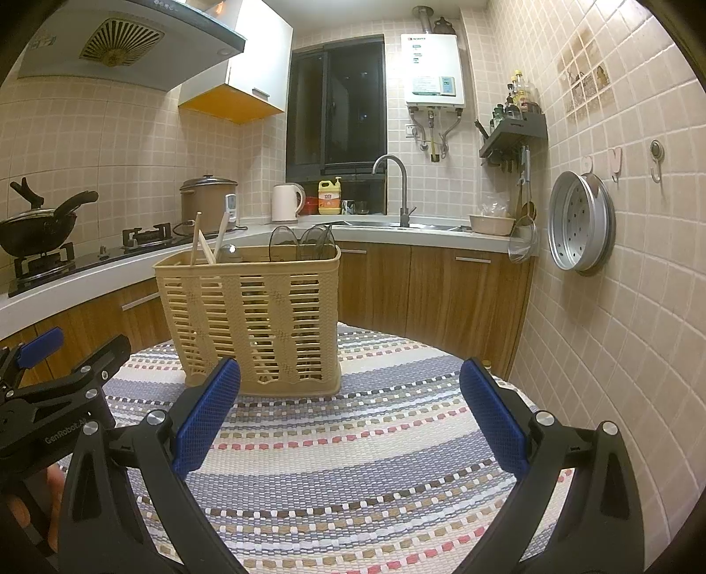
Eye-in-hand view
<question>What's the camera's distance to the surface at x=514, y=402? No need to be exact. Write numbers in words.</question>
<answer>Three inches</answer>
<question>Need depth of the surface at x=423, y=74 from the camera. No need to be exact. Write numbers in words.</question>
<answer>Forty-five inches</answer>
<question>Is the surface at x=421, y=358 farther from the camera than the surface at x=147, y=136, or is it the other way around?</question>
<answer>The surface at x=147, y=136</answer>
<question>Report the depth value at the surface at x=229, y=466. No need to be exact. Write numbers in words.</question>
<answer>Seven inches</answer>
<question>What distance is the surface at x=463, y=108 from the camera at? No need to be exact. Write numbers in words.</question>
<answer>Forty-nine inches</answer>
